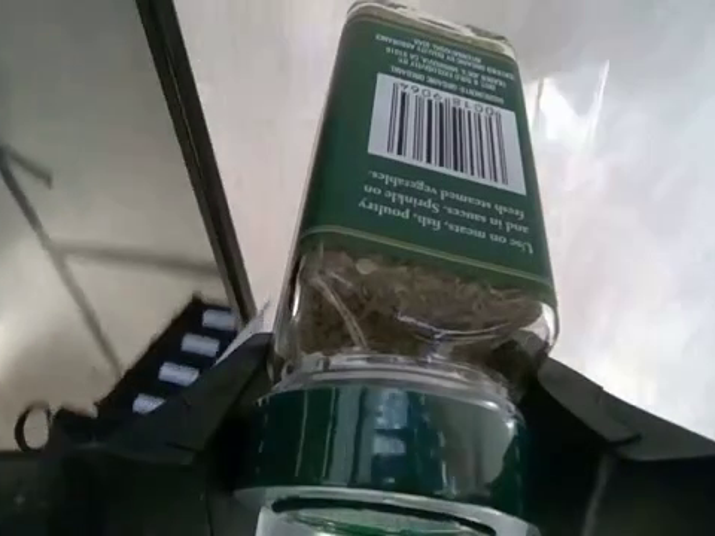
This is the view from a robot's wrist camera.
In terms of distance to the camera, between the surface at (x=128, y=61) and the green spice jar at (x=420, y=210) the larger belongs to the surface at (x=128, y=61).
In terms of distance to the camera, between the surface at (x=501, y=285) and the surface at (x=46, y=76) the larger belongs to the surface at (x=46, y=76).
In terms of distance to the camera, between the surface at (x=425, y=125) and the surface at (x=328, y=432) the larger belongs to the surface at (x=425, y=125).
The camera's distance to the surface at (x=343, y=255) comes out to 7.5 centimetres.
